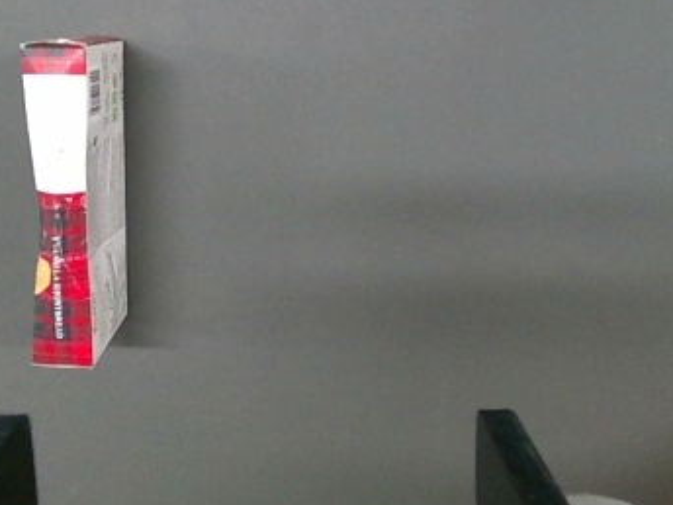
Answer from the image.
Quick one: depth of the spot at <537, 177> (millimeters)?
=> It's roughly 552mm from the lens.
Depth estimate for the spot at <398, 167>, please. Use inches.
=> The spot at <398, 167> sits about 21.5in away.
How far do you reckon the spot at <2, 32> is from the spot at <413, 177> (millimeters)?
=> Approximately 306mm.
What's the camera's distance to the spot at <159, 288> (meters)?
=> About 0.566m from the camera.
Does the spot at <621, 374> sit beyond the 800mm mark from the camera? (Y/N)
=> N.
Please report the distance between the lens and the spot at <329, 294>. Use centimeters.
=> Around 57.1cm.
